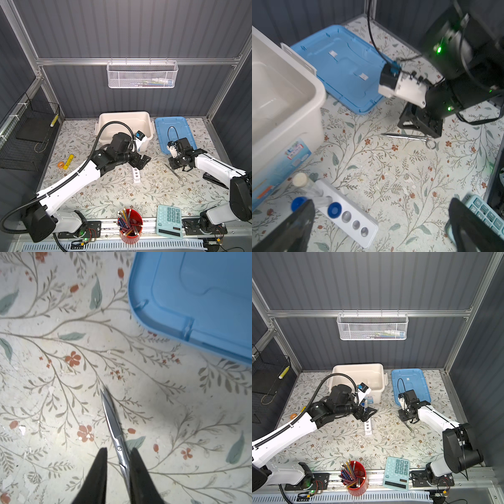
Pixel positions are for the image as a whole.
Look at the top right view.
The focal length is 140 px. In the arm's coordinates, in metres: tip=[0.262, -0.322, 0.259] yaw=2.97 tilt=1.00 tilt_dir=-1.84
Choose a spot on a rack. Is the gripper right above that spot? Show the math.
Rack: pixel (340, 197)
Spot straight below the gripper: (364, 212)
Error right in the picture ≈ -0.047 m
Error up in the picture ≈ 0.023 m
Picture right, in the arm's axes = (cos(yaw), sin(yaw)) = (cos(2.97), sin(2.97)) = (-0.985, 0.171)
Picture up, in the arm's axes = (-sin(yaw), cos(yaw)) = (-0.171, -0.985)
Move = error right * picture right + error up * picture up = -0.047 * (-0.985, 0.171) + 0.023 * (-0.171, -0.985) = (0.042, -0.031) m
Goal = tip + move = (0.262, -0.322) + (0.042, -0.031) = (0.304, -0.353) m
Length of the move = sqrt(0.042^2 + (-0.031)^2) = 0.052 m
Lined up (within 0.02 m)? 0.052 >= 0.02, so no
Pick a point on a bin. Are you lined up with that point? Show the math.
Bin: pixel (319, 91)
Spot straight below the gripper: (364, 212)
Error right in the picture ≈ -0.082 m
Error up in the picture ≈ 0.148 m
Picture right, in the arm's axes = (cos(yaw), sin(yaw)) = (cos(2.97), sin(2.97)) = (-0.985, 0.171)
Picture up, in the arm's axes = (-sin(yaw), cos(yaw)) = (-0.171, -0.985)
Move = error right * picture right + error up * picture up = -0.082 * (-0.985, 0.171) + 0.148 * (-0.171, -0.985) = (0.055, -0.160) m
Goal = tip + move = (0.262, -0.322) + (0.055, -0.160) = (0.317, -0.482) m
Length of the move = sqrt(0.055^2 + (-0.160)^2) = 0.169 m
Lined up (within 0.02 m)? 0.169 >= 0.02, so no
